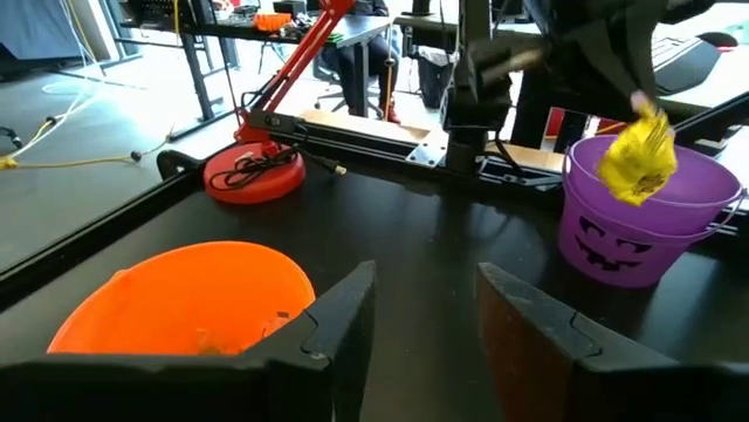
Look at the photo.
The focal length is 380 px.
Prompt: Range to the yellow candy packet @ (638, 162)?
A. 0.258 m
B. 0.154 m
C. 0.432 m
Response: A

